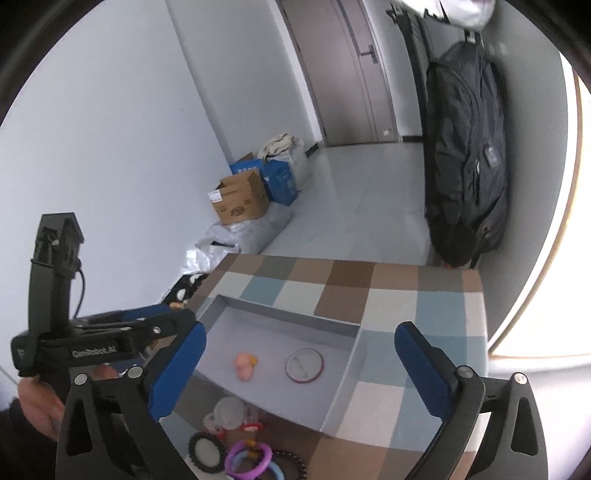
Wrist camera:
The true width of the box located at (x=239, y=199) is 29.9 centimeters.
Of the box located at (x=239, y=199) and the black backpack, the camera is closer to the black backpack.
